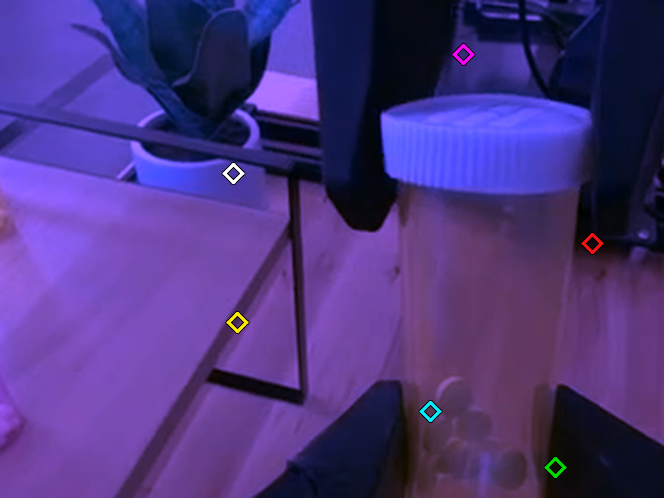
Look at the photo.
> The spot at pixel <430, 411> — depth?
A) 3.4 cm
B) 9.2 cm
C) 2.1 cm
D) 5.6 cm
B
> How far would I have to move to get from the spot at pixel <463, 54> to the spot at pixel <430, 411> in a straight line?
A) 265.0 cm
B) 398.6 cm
A
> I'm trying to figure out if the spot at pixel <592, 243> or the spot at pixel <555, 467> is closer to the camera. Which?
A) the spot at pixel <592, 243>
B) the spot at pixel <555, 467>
B
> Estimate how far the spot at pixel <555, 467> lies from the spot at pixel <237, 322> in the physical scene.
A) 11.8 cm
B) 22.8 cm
B
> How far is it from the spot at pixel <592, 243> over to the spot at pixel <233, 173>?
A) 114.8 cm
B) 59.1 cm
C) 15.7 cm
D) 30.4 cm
D
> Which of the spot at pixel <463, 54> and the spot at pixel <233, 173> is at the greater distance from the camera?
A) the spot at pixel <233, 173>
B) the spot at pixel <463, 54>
B
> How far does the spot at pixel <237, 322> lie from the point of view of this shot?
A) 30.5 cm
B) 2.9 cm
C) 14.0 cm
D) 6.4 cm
A
